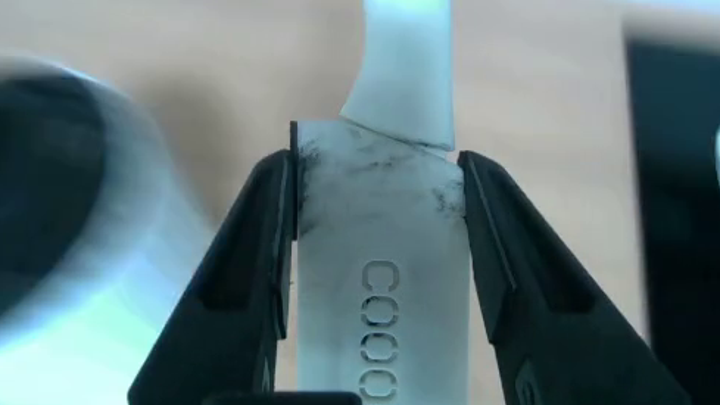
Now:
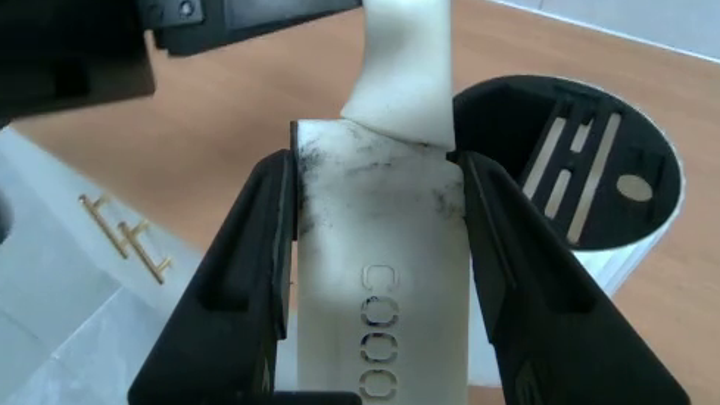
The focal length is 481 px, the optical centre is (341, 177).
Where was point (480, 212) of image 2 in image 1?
on the gripper
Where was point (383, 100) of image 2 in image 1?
moved
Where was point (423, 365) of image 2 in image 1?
moved
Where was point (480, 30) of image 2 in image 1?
out of view
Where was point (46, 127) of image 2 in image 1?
out of view
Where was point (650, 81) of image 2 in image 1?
[335, 15]
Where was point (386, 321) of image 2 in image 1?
moved
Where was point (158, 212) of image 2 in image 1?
out of view
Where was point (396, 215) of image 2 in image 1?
moved
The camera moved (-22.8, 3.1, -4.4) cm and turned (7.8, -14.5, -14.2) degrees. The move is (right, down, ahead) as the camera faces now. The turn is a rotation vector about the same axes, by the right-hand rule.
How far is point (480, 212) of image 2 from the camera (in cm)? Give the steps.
In image 1: it moves with the camera, so can't triangulate
Depth by eye: about 11.0 cm
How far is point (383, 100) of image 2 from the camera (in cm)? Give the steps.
In image 1: it moved, so can't triangulate
Depth by eye: about 12.5 cm
